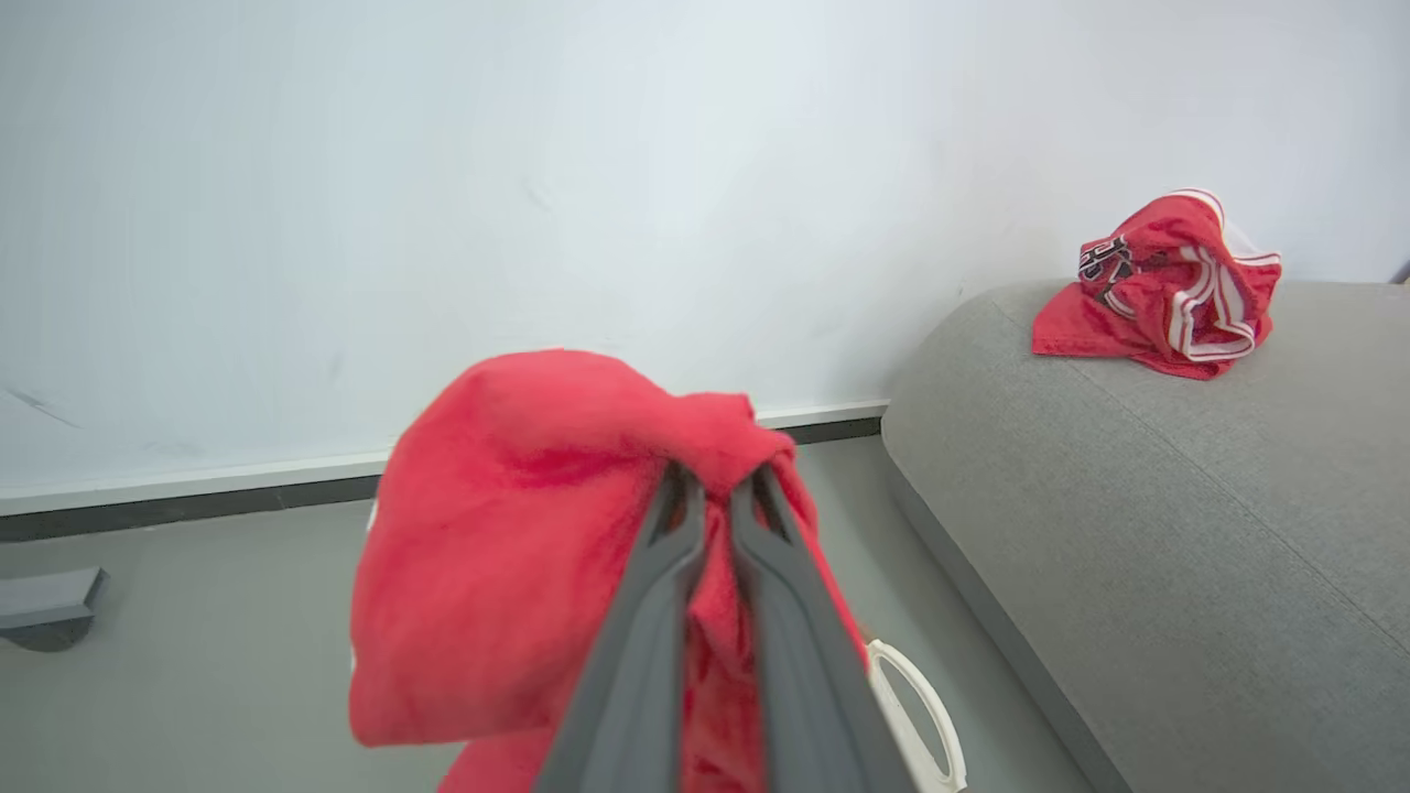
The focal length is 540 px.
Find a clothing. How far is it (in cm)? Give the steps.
Position in the image: (1168, 299)
Edges: (1147, 365), (1174, 193)
Size in pixels = √((1174 − 1147)² + (365 − 193)²) = 174 px
Real size ≈ 14.5 cm
Depth = focal length × real size ÷ size in pixels = 540 × 14.5 ÷ 174 = 45.0 cm
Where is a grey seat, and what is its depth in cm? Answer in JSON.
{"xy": [1158, 516], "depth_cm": 40.0}
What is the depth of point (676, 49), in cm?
45.5
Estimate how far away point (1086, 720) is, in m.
0.461
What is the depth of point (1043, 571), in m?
0.485
